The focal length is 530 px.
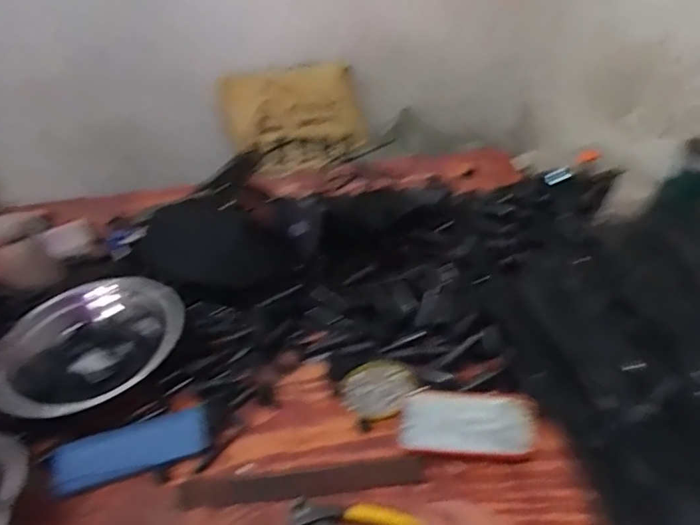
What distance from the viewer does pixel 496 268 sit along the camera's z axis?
76.3cm

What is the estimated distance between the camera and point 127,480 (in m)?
0.609

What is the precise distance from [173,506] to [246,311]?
0.955 feet

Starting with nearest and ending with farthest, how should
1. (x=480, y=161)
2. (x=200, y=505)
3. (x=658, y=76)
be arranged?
1. (x=200, y=505)
2. (x=658, y=76)
3. (x=480, y=161)

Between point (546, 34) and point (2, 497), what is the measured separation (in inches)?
63.68

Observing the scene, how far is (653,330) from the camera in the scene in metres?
0.597

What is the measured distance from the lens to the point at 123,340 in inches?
30.61

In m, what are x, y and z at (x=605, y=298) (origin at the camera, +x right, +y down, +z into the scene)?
(0.325, 0.046, 0.654)

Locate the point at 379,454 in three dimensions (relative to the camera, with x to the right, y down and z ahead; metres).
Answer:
(0.034, 0.217, 0.596)

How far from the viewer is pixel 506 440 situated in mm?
577

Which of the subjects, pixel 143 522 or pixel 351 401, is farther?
pixel 351 401

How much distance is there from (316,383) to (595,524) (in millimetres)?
354

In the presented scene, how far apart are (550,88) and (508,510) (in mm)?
1376

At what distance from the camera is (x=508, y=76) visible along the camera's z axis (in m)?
2.146

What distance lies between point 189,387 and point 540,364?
45.6 cm

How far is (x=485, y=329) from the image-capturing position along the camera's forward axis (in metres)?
0.689

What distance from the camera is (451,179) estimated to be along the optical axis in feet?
3.582

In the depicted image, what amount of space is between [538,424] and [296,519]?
280mm

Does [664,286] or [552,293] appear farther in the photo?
[552,293]

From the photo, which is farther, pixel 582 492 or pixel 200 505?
pixel 200 505

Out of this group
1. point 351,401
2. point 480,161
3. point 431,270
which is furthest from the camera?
point 480,161

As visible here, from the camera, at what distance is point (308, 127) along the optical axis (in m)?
1.877

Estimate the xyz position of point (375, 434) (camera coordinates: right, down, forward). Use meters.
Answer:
(0.030, 0.201, 0.615)
